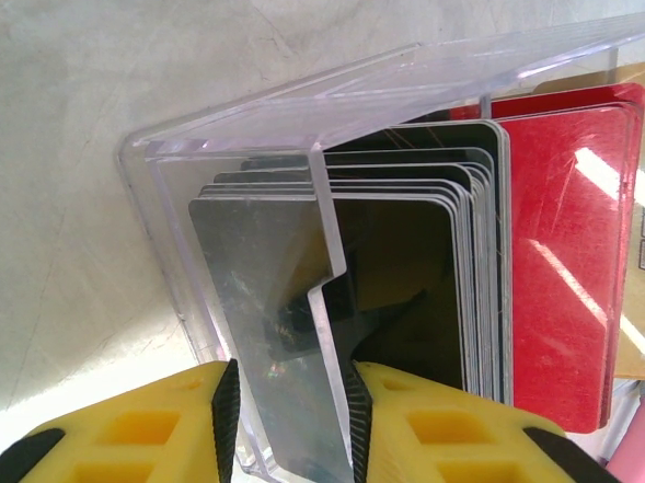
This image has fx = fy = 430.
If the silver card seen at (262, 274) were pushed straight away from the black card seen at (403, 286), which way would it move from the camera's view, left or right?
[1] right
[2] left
[2] left
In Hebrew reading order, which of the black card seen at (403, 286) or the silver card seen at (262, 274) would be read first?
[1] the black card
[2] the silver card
[1] the black card
